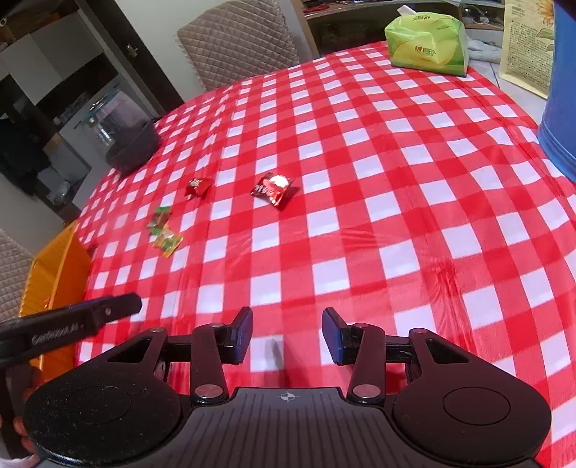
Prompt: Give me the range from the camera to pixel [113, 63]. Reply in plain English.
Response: It's about 201.6 cm away.

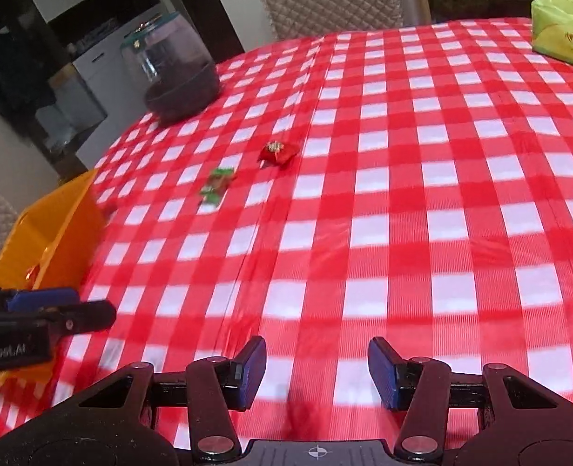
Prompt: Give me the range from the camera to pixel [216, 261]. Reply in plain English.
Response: It's about 28.8 cm away.

